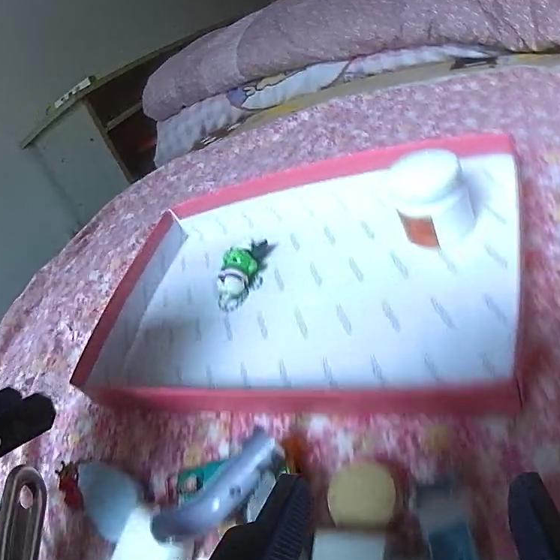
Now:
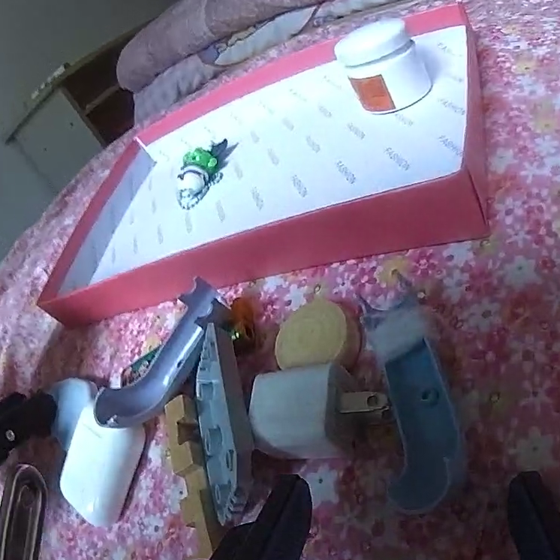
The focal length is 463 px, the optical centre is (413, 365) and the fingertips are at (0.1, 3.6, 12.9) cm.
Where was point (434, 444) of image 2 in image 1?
out of view
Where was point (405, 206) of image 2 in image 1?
[454, 397]
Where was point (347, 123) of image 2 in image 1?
[390, 251]
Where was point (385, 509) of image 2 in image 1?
out of view
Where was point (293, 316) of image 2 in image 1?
[343, 469]
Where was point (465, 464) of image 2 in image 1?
out of view
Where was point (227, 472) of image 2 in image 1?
out of view
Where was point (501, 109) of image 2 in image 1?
[540, 268]
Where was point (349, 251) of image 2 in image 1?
[396, 414]
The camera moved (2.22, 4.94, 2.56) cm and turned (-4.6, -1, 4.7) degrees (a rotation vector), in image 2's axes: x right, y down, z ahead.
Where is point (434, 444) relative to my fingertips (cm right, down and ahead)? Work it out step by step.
Match in image 1: out of view, so can't triangulate
Estimated depth ≈ 12.4 cm
Right of the camera = (x - centre x) × depth / focal length = (434 - 413) × 12.4 / 463 = 0.6 cm
Down from the camera = (y - centre y) × depth / focal length = (444 - 365) × 12.4 / 463 = 2.1 cm
Offset = (right, down, depth) - fingertips = (0.6, 2.1, 12.4) - (0.1, 3.6, 12.9) = (0.5, -1.5, -0.5) cm
If I closed now, would that point be between the fingertips? maybe
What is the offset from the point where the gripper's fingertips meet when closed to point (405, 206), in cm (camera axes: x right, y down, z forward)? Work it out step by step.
Match in image 1: (454, 397)
Lens distortion: small
Without the rotation = (454, 397) rotated by (4.6, 1, -4.7) degrees = (463, 356)
Shift in y = 356 - 206 = 150 px
Pixels from centre = 356 - 365 = -9 px
Depth = (focal length × move down - pixels from centre × move ahead) / shift = (463 × 4.94 - (-9) × 2.56) / 150 = (2287.22 - (-23.04)) / 150 = 2310.26 / 150 = 15.4 cm
Right of the camera ≈ -0.3 cm
Down from the camera ≈ -5.5 cm
Offset = (right, down, depth) - fingertips = (-0.3, -5.5, 15.4) - (0.1, 3.6, 12.9) = (-0.4, -9.1, 2.5) cm
If I closed now, would that point be between the fingertips? no
